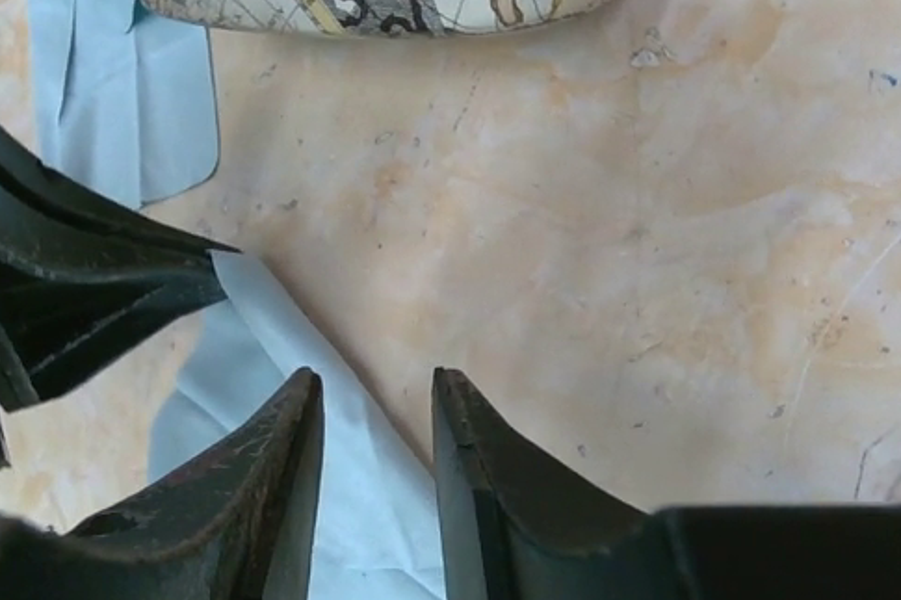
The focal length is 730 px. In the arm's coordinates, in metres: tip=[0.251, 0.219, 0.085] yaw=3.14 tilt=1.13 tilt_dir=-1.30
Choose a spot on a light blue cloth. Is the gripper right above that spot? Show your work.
Light blue cloth: at (121, 73)
Going straight down, the gripper lands at: (509, 395)
Error right in the image ≈ -0.171 m
Error up in the image ≈ 0.139 m
Image right, in the arm's axes = (cos(yaw), sin(yaw)) = (cos(3.14), sin(3.14)) = (-1.000, 0.002)
Image up, in the arm's axes = (-sin(yaw), cos(yaw)) = (-0.002, -1.000)
Move = error right * image right + error up * image up = -0.171 * (-1.000, 0.002) + 0.139 * (-0.002, -1.000) = (0.171, -0.139) m
Target = tip + move = (0.251, 0.219) + (0.171, -0.139) = (0.422, 0.080) m
Distance to move = sqrt(0.171^2 + (-0.139)^2) = 0.220 m
Lined up (within 0.02 m)? 0.220 >= 0.02, so no
